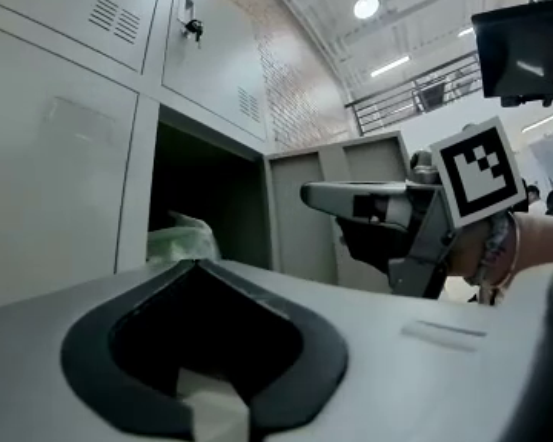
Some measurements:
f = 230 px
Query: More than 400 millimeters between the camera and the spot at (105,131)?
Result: No.
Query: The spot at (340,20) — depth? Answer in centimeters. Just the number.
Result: 370.0
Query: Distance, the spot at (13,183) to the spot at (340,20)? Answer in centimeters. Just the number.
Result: 552.0
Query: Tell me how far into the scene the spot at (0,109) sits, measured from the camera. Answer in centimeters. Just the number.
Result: 7.8
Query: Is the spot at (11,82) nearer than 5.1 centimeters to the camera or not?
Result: No.
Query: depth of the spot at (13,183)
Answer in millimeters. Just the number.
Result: 96
